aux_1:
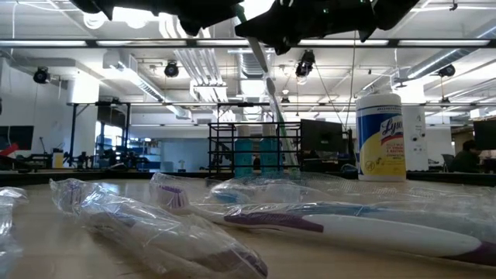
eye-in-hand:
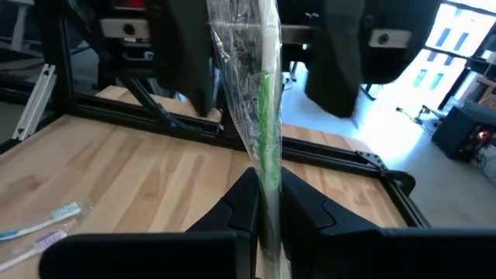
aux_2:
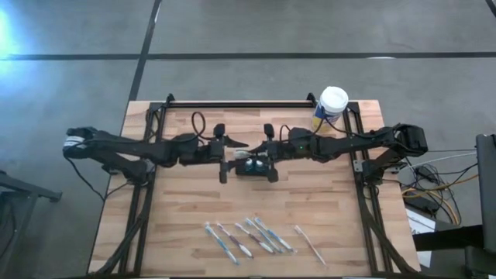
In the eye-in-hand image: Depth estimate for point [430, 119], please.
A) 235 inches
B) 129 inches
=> B
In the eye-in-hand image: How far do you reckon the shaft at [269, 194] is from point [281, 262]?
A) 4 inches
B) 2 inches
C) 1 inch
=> C
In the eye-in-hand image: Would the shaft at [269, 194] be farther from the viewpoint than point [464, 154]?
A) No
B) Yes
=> A
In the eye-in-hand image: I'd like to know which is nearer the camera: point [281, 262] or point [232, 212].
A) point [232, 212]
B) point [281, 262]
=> A
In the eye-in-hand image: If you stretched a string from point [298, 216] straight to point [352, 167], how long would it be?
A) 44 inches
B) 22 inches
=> B
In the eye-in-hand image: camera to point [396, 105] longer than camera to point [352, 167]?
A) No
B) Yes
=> B
